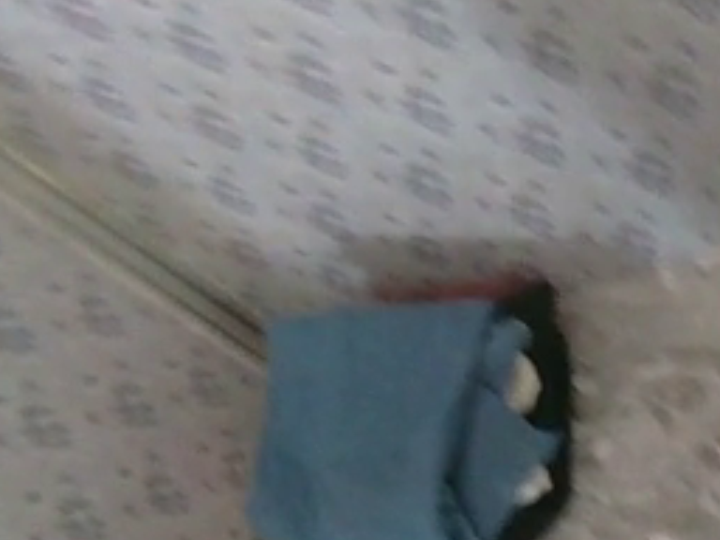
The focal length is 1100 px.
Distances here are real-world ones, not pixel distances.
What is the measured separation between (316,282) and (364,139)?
22.3 centimetres

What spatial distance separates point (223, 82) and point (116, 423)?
343 mm

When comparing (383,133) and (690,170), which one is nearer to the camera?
(690,170)

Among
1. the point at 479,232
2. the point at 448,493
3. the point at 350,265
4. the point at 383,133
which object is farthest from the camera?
the point at 350,265

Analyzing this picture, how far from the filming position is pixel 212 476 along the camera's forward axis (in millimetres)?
1084

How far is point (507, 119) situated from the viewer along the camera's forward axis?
803 millimetres

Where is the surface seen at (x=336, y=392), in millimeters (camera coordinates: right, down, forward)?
(-17, 97, 879)

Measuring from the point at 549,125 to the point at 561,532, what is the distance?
300mm

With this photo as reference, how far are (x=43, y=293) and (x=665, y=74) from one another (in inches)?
22.69

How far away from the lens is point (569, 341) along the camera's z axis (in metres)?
0.911

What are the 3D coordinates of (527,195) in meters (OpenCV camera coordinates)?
(0.133, -0.059, 0.863)

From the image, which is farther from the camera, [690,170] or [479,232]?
[479,232]

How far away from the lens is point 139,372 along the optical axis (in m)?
1.058

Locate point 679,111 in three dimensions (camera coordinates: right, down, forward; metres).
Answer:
(0.221, -0.111, 0.742)

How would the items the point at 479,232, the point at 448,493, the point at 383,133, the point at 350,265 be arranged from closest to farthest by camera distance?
the point at 448,493, the point at 383,133, the point at 479,232, the point at 350,265

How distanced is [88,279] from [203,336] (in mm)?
126

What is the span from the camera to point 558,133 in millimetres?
797

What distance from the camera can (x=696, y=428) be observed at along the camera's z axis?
2.479 feet

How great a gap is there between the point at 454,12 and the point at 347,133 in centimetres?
16.3

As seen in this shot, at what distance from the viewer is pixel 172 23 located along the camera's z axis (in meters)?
0.828

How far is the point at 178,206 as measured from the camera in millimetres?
1019

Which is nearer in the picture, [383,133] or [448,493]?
[448,493]

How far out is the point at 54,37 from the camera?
0.879 meters
